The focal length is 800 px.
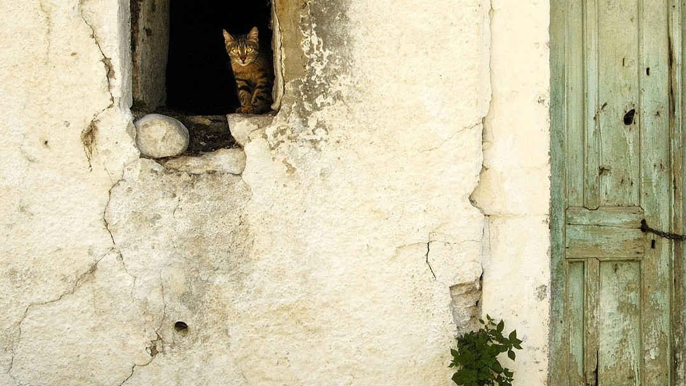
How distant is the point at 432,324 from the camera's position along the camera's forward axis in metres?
3.08

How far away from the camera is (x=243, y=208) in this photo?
3115mm

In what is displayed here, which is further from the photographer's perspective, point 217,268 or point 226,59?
point 226,59

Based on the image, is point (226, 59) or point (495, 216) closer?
point (495, 216)

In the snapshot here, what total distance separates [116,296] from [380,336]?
1023mm

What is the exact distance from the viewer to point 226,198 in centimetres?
312

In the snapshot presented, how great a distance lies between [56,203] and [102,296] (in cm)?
39

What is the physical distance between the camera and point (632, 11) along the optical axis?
3.13 metres

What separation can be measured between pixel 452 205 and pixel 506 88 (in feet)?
1.63

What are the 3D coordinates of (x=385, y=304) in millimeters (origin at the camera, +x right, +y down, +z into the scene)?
(168, 434, 3093)

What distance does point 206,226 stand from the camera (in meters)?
3.13

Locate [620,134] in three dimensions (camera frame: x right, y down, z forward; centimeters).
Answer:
(113, -24, 315)

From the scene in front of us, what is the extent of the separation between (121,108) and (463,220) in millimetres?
1369

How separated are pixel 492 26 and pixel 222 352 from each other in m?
1.63

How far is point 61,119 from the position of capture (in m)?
3.15

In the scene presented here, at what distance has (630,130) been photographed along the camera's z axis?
124 inches

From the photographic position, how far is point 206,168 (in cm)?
312

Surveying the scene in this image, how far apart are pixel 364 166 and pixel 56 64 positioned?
1222 mm

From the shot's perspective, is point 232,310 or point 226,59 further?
point 226,59

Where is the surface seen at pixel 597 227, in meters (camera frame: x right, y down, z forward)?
(1.04, 0.14, 3.15)

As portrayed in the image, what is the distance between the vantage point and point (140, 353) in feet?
10.4
